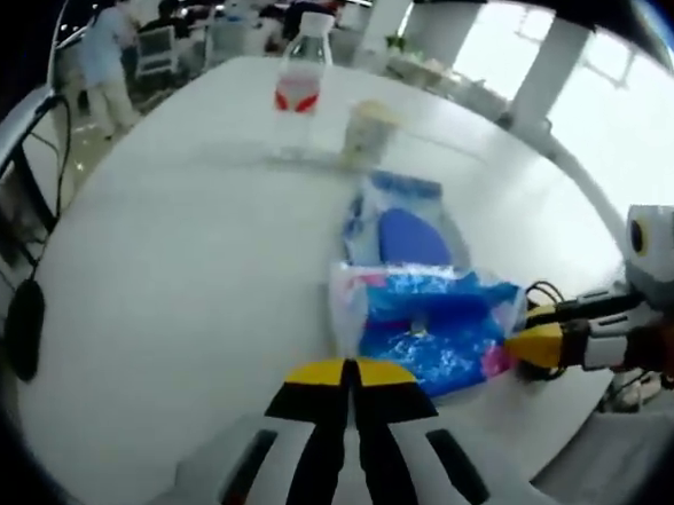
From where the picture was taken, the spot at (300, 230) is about 21.1 centimeters away.
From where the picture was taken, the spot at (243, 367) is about 13.5 centimeters away.
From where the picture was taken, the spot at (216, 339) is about 14.0 centimeters away.
